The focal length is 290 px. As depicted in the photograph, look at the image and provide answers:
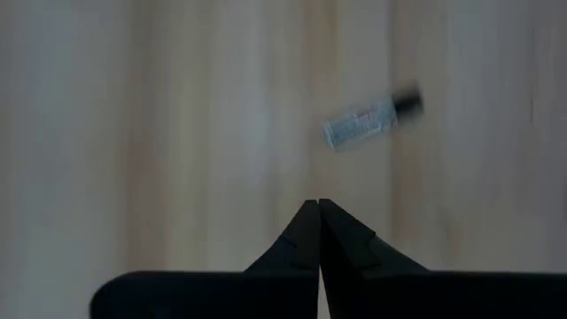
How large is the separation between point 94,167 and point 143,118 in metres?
0.041

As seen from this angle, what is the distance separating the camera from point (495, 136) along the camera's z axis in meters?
0.117

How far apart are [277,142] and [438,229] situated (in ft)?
0.262

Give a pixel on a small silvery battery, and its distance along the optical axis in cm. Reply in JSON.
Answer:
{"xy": [372, 119], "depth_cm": 12.7}

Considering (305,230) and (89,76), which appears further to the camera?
(89,76)

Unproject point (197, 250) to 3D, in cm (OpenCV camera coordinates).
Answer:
(-4.5, 4.5, 14.6)

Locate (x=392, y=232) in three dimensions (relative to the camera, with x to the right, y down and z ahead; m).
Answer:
(0.047, 0.032, 0.127)

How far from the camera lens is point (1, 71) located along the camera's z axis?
16.6cm

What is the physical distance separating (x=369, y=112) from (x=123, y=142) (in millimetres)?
126

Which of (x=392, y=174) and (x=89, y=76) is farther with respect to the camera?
(x=89, y=76)

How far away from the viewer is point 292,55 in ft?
0.435

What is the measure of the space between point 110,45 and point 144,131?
0.050 m

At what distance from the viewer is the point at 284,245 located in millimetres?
69

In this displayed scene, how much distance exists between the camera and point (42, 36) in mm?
160

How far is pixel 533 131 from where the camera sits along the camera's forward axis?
114mm

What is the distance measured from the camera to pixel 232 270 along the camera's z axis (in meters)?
0.143

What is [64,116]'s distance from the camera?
159 millimetres
